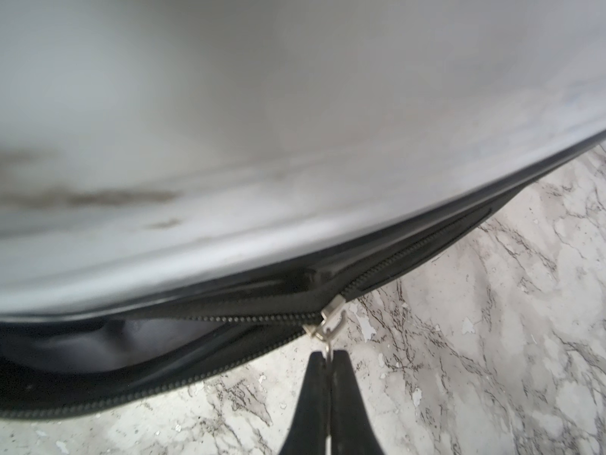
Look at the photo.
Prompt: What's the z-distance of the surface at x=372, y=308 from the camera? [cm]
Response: 22.5 centimeters

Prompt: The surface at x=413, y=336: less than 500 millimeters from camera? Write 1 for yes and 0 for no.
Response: 1

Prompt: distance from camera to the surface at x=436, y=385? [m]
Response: 0.224 meters

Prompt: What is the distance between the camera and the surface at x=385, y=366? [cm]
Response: 21.9 centimeters

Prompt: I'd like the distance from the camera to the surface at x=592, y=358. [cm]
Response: 25.6 centimeters

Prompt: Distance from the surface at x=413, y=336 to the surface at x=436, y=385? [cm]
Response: 4.6 centimeters

